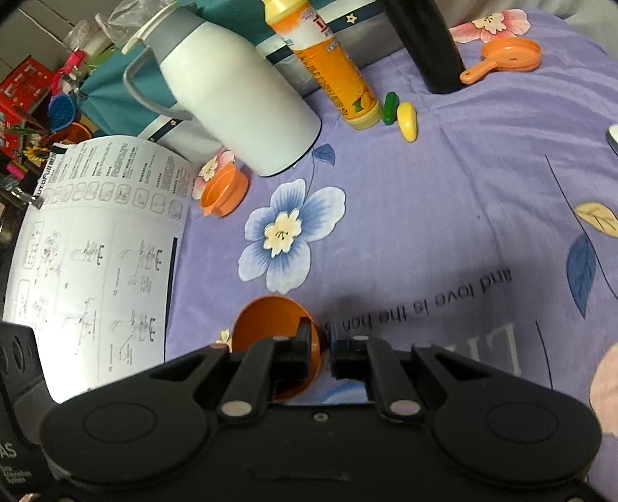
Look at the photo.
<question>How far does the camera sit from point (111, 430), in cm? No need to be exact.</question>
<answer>From where the picture was taken, point (111, 430) is about 4cm away.</answer>
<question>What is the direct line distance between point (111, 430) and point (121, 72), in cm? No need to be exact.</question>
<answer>The direct distance between point (111, 430) and point (121, 72) works out to 71cm.</answer>
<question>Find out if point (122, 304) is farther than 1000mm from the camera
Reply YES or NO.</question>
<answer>NO</answer>
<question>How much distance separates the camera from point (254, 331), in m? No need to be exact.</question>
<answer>The z-distance from the camera to point (254, 331) is 0.16m.</answer>
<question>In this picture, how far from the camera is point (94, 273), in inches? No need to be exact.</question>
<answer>Looking through the camera, point (94, 273) is about 16in away.</answer>
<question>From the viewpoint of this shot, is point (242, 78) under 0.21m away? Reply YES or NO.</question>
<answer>NO</answer>
